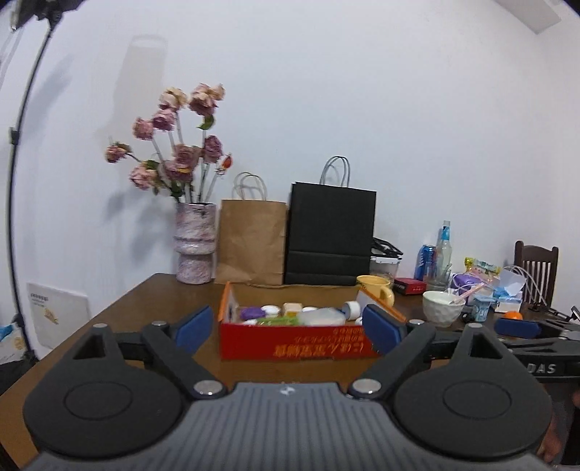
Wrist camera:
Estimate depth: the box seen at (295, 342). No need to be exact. Around 16 in
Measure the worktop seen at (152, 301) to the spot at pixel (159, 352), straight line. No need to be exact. Around 24 in
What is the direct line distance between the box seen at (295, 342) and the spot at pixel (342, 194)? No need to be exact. Around 20 in
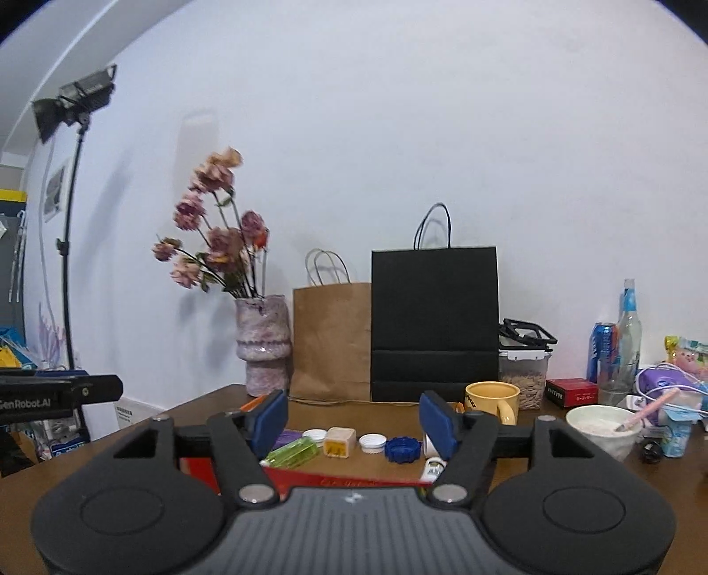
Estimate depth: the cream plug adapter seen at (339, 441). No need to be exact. Around 18 in
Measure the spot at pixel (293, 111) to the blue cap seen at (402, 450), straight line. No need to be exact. Around 35 in
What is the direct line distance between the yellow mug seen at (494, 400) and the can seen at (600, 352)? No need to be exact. Around 13 in
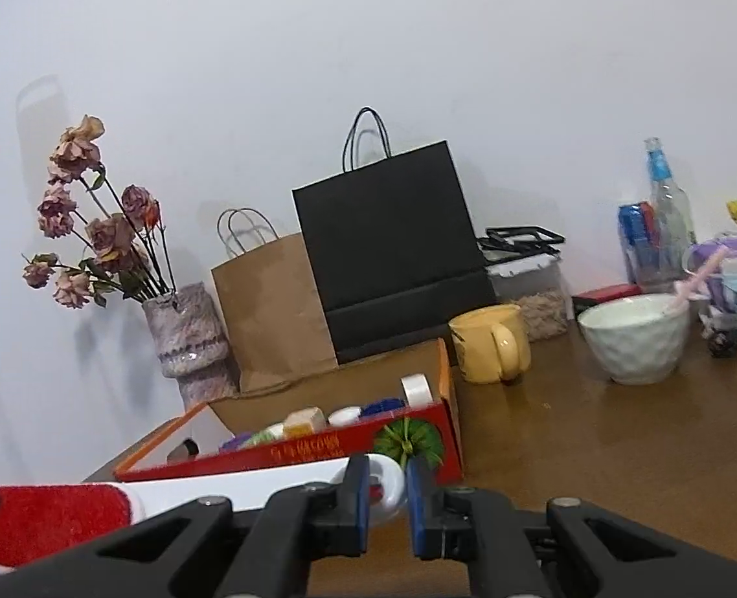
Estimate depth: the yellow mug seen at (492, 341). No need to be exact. Around 22 in
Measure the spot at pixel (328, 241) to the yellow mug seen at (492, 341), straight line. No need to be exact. Around 12 in
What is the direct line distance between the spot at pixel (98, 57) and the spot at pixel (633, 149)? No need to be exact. Around 45 in
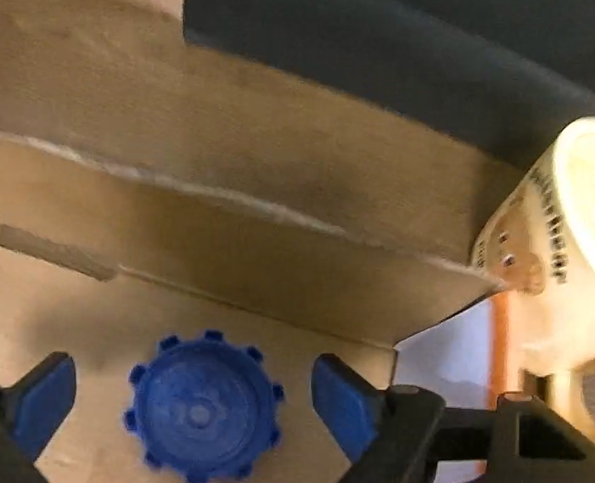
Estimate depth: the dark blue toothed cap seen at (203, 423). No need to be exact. Around 7 in
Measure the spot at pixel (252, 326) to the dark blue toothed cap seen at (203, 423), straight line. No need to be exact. Around 2 in
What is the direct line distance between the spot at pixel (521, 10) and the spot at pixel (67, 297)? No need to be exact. Around 10 in
